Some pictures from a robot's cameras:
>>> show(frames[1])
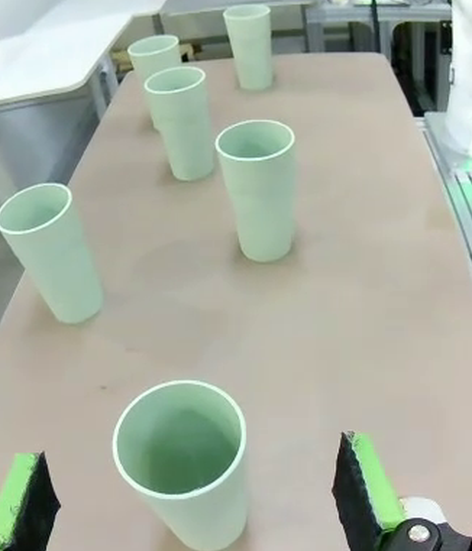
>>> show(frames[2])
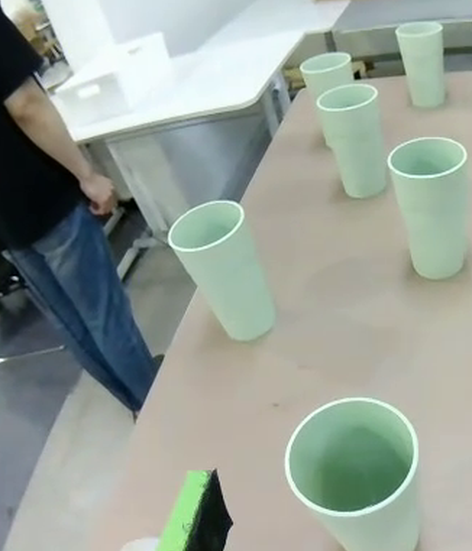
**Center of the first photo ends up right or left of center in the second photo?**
right

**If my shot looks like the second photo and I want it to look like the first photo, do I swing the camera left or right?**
right

